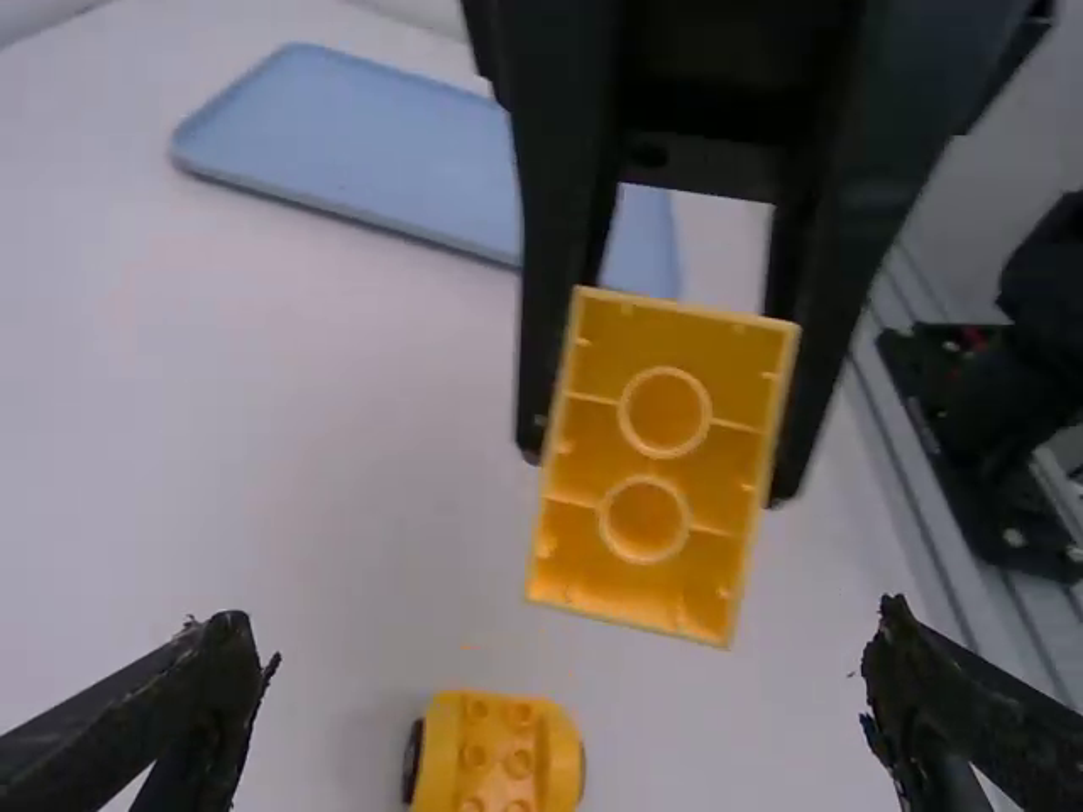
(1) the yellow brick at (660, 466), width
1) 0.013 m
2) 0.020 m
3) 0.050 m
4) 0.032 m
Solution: 4) 0.032 m
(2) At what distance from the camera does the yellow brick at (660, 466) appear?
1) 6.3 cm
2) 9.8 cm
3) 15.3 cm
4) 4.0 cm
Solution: 2) 9.8 cm
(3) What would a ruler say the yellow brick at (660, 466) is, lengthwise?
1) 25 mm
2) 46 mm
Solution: 2) 46 mm
